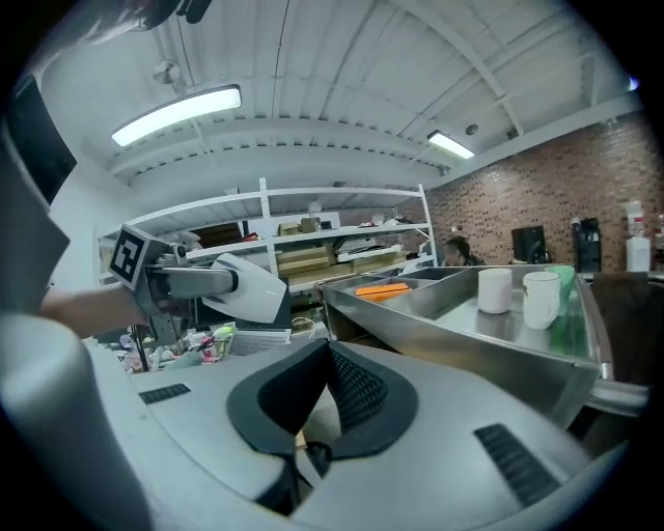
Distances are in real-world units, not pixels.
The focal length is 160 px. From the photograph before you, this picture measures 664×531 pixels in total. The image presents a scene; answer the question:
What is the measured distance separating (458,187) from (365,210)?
231.2 cm

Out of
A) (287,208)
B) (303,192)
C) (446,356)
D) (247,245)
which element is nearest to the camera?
(446,356)

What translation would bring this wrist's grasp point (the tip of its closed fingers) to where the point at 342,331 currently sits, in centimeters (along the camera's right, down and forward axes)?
(6.9, 27.1, 59.2)

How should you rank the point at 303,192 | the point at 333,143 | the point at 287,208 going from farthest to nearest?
the point at 333,143 → the point at 287,208 → the point at 303,192

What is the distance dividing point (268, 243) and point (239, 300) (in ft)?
3.653

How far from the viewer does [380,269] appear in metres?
1.492

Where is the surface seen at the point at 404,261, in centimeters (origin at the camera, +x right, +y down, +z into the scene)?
(80.8, -0.9, 160.2)

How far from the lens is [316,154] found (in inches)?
76.86

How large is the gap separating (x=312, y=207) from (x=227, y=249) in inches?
33.72

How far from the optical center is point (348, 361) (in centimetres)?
8.1

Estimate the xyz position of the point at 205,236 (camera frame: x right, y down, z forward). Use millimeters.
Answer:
(-2920, -607, 3103)

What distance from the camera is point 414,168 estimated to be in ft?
8.382

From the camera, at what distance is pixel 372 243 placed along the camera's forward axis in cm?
219.0

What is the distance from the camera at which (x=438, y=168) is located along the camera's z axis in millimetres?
2803

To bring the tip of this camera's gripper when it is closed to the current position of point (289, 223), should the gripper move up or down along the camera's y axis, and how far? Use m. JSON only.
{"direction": "up", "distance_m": 0.403}

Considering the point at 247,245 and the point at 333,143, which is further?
the point at 333,143

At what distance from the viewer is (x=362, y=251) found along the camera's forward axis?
4.849 feet

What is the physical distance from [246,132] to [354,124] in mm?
1324

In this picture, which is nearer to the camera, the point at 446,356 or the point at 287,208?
the point at 446,356

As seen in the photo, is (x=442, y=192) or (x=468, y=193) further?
(x=442, y=192)

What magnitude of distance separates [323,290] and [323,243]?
892 mm

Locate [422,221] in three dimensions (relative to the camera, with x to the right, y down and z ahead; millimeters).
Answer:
(2336, -1037, 3521)

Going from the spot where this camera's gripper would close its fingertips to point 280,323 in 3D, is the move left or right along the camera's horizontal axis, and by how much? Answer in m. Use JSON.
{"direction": "left", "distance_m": 0.208}

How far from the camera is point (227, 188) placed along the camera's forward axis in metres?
1.795

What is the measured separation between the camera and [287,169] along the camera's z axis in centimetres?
186.5

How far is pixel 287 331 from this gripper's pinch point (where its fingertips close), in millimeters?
595

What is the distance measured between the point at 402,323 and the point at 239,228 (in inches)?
161.71
